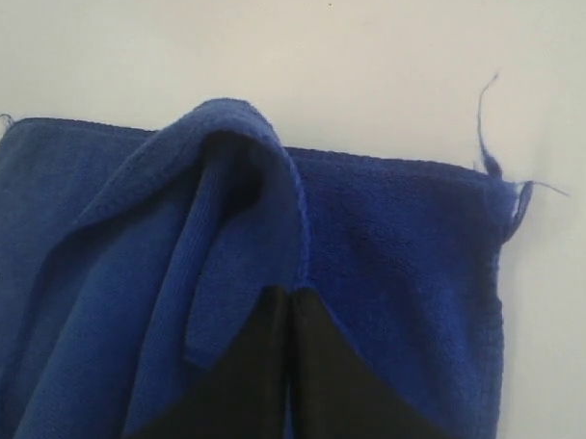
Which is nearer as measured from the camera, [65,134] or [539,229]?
[539,229]

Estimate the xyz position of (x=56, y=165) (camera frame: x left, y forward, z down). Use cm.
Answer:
(12.9, 25.9, -3.0)

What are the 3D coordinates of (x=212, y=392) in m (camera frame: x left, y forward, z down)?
(0.012, 0.073, 0.026)

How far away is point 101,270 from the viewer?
0.19 m

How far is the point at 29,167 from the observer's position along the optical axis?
266mm

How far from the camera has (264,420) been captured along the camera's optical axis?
65 millimetres

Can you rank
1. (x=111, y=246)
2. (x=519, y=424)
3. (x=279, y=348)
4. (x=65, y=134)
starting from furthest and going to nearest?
(x=65, y=134), (x=111, y=246), (x=519, y=424), (x=279, y=348)

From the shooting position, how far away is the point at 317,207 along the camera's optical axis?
0.19m

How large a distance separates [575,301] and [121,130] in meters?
0.21

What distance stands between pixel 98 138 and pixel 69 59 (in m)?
0.08

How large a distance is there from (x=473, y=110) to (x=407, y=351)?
0.10 metres

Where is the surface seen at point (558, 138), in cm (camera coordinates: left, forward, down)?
(-9.3, 16.9, -2.9)

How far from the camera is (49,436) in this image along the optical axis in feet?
0.52

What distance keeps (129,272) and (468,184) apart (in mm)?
130

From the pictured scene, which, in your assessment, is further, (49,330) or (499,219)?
(49,330)

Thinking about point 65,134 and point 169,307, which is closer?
point 169,307

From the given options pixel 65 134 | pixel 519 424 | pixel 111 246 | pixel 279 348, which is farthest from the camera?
pixel 65 134

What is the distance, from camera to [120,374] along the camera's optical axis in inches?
6.68

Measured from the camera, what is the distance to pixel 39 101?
0.29 m

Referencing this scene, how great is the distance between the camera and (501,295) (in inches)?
6.31

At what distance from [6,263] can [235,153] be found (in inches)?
5.81

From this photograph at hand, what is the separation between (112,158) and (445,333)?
17.8 centimetres

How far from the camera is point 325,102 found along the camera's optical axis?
210 mm
